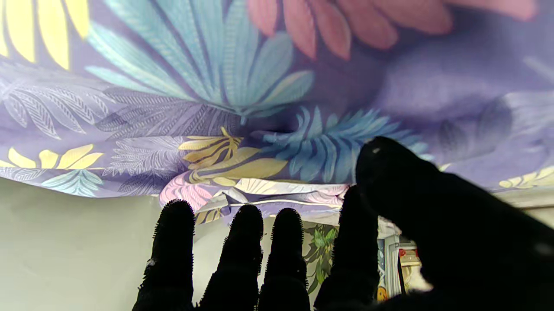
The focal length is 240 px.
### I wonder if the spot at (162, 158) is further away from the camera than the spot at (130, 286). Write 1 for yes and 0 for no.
0

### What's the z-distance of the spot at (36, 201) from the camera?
It's roughly 35.5 cm from the lens.

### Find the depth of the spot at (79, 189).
The depth is 21.0 cm.

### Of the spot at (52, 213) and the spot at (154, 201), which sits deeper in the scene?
The spot at (154, 201), by depth.

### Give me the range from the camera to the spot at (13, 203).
The spot at (13, 203) sits about 33.4 cm away.

